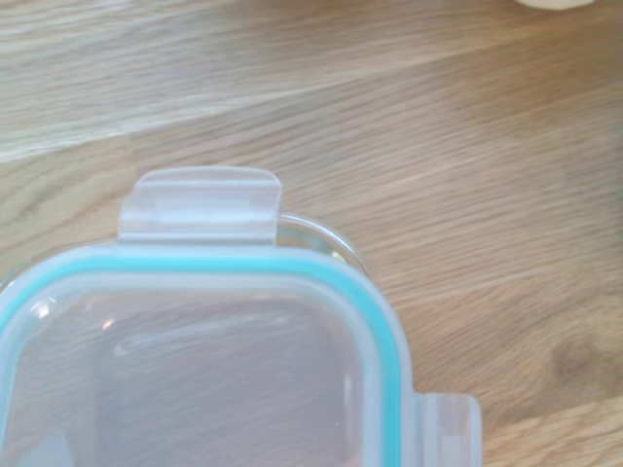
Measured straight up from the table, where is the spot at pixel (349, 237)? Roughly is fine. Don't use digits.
Zero centimetres

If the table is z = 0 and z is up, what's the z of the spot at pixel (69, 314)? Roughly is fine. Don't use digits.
Two centimetres

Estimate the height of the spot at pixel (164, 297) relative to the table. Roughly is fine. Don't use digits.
Two centimetres

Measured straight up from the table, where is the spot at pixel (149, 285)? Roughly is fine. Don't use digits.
Two centimetres

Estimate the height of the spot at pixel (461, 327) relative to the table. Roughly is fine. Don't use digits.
Zero centimetres

